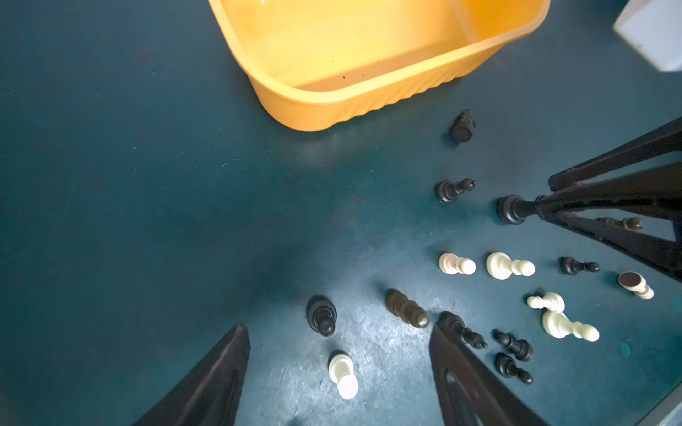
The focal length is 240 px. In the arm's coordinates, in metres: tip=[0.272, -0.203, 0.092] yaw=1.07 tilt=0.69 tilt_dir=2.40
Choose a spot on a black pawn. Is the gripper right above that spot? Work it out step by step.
Black pawn: at (321, 317)
Where the gripper would land: (318, 307)
Error right in the picture ≈ 0.001 m
Error up in the picture ≈ -0.004 m
Picture right, in the arm's axes = (cos(yaw), sin(yaw)) = (cos(1.07), sin(1.07)) = (0.480, 0.877)
Picture up, in the arm's axes = (-sin(yaw), cos(yaw)) = (-0.877, 0.480)
Move = error right * picture right + error up * picture up = 0.001 * (0.480, 0.877) + (-0.004) * (-0.877, 0.480) = (0.004, -0.001) m
New position = tip + move = (0.272, -0.203) + (0.004, -0.001) = (0.276, -0.204) m
Distance to move = sqrt(0.004^2 + (-0.001)^2) = 0.004 m
Lined up (within 0.02 m)? 0.004 < 0.02, so yes
